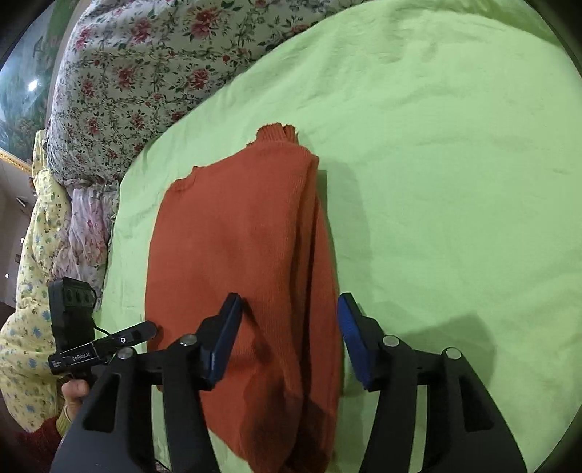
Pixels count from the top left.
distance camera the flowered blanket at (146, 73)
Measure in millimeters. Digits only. 243
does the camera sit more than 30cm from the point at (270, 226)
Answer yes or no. No
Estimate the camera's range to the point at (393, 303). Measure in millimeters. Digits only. 122
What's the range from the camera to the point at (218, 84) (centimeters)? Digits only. 30.0
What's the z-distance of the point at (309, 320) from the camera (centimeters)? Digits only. 13.6
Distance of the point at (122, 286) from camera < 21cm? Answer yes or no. No
